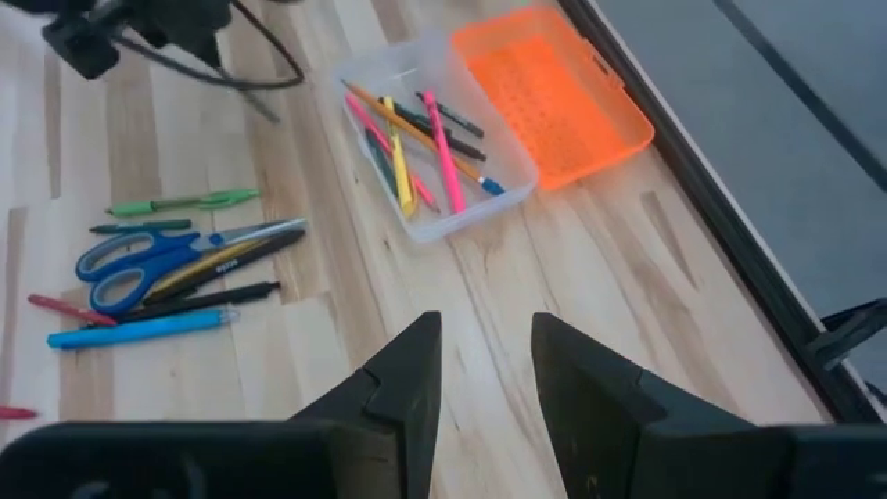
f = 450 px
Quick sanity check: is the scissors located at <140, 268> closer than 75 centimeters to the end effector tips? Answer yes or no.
Yes
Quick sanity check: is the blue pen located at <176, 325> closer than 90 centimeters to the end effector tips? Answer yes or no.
Yes
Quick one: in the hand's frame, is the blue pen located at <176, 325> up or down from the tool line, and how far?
12.8 centimeters down
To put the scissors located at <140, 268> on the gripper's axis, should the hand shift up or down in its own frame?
Down
